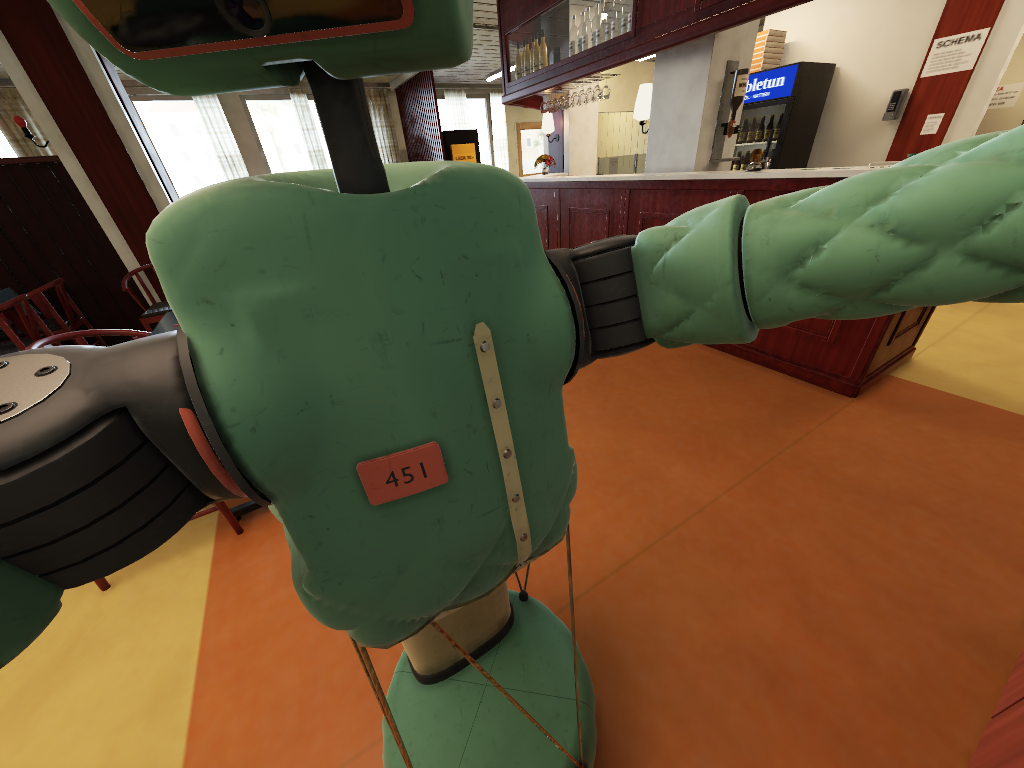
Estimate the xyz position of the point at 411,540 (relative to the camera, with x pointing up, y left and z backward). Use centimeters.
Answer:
(-14.0, 9.0, -32.7)

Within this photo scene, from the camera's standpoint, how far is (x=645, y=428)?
199.9 centimetres

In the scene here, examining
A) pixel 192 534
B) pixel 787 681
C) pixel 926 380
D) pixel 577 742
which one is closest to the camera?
pixel 577 742

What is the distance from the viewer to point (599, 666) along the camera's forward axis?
108.5 cm

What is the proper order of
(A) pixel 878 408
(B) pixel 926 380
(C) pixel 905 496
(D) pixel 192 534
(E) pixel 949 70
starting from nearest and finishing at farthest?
1. (C) pixel 905 496
2. (D) pixel 192 534
3. (A) pixel 878 408
4. (B) pixel 926 380
5. (E) pixel 949 70

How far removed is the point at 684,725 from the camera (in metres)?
0.959

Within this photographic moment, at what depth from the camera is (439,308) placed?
280 millimetres

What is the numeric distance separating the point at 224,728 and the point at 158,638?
471 mm

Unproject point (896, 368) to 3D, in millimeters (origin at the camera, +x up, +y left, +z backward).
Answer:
(97, -2404, -2282)

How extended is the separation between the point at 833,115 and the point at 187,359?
17.855 ft

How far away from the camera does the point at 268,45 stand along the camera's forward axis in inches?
7.54

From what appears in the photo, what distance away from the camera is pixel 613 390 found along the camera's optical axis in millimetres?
2345

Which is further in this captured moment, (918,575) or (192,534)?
(192,534)

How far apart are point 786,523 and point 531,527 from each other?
1.536 meters

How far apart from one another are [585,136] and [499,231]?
518.4cm

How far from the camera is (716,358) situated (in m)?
2.591

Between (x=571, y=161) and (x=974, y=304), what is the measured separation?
4.030 m

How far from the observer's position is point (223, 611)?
4.315 ft

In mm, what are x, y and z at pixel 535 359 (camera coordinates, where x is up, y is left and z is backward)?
(23, -22, -344)

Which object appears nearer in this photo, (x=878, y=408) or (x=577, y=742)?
(x=577, y=742)

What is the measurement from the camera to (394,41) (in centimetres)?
19.1

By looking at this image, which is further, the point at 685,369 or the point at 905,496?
the point at 685,369

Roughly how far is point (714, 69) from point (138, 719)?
4.076m
